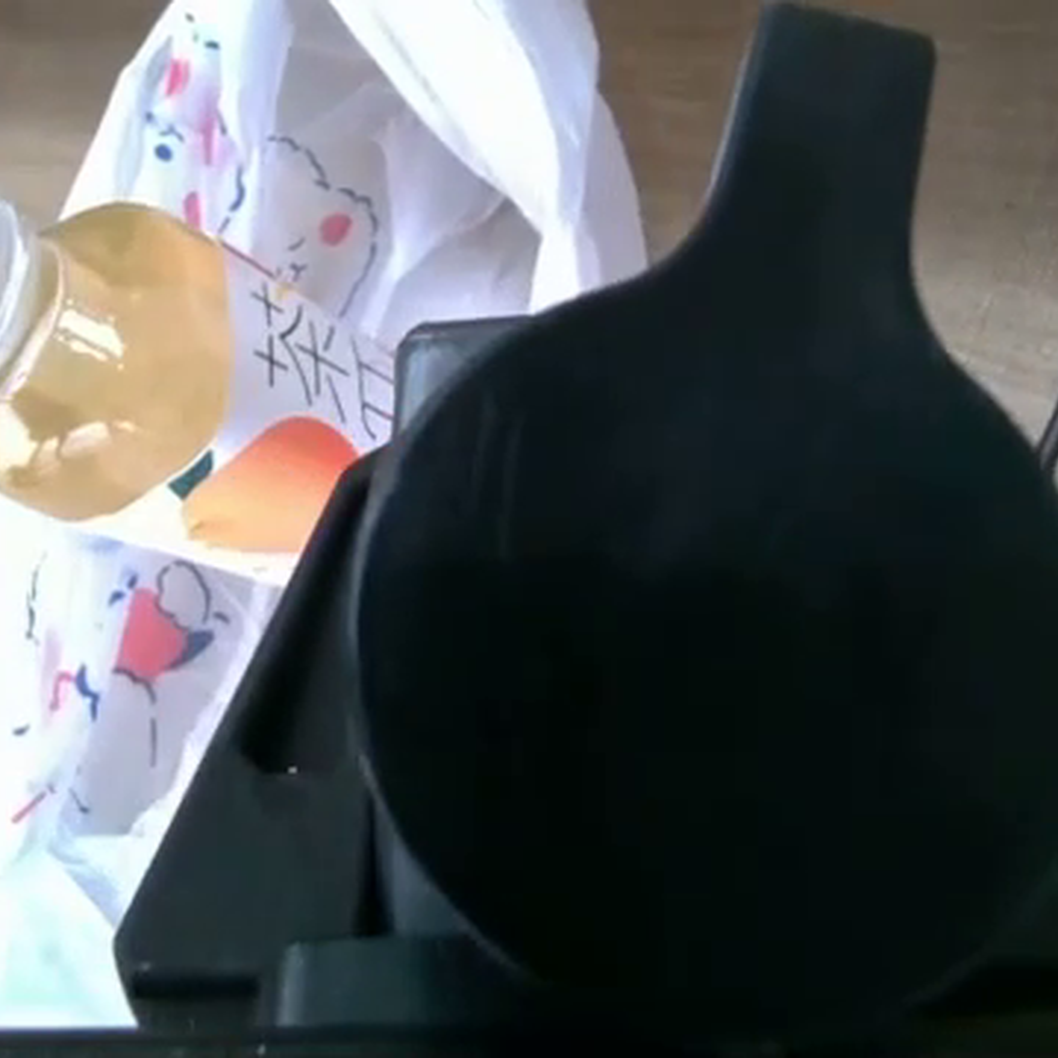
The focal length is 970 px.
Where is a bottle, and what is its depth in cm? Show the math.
Pixel: (171, 398)
Endpoints: (18, 498), (169, 218)
Span in pixels = sqrt((169 - 18)^2 + (498 - 218)^2) = 318 px
Real span: about 6.5 cm
Depth = focal length * real span / span in pixels = 970 * 6.5 / 318 = 19.8 cm
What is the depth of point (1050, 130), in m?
0.237
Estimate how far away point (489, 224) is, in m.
0.337
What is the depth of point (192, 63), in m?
0.295
